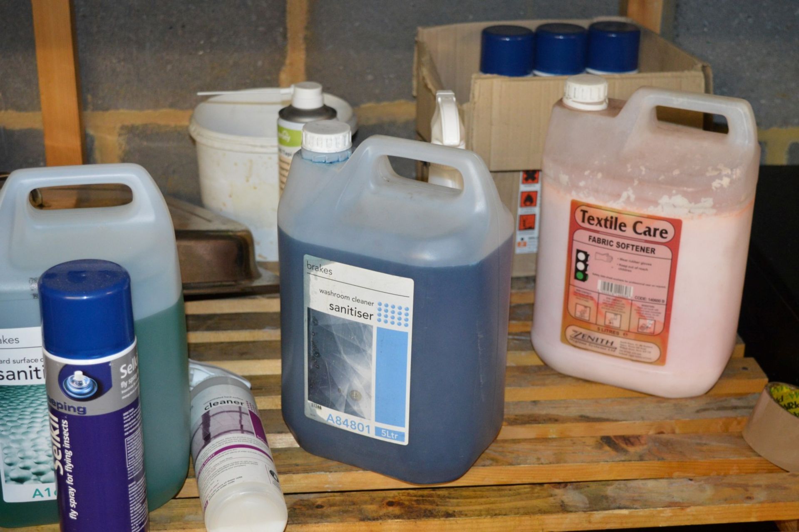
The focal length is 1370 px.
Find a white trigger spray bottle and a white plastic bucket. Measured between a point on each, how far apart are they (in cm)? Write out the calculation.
White trigger spray bottle: at (447, 137), depth: about 120.0 cm
White plastic bucket: at (246, 158), depth: about 147.0 cm
Gap across the image: about 20.5 cm
Depth gap = 147.0 - 120.0 = 27.0 cm
Distance = sqrt(gap across the image^2 + depth gap^2) = sqrt(20.5^2 + 27.0^2) = 33.9 cm
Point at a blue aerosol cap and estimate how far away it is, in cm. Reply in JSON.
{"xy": [86, 309], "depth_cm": 96.9}
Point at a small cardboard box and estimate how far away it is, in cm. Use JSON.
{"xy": [527, 109], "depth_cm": 136.9}
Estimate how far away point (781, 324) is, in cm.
132.4
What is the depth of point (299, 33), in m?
1.606
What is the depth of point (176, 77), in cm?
160.4
